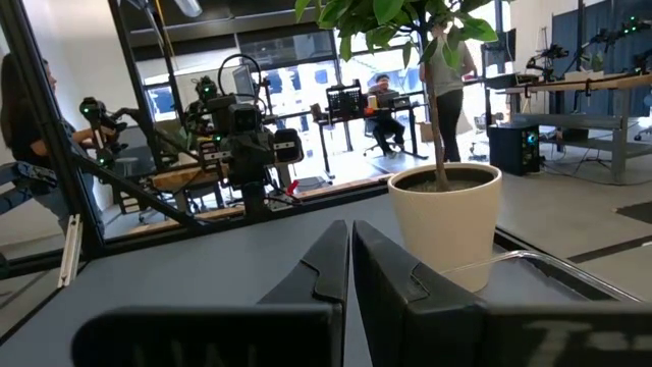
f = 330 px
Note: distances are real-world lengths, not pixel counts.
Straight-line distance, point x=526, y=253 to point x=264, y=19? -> 534 centimeters
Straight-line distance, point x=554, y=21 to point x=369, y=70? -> 276 centimeters
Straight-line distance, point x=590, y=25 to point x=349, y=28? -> 573 centimeters
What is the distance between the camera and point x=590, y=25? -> 442 centimeters
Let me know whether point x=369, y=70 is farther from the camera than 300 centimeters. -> Yes
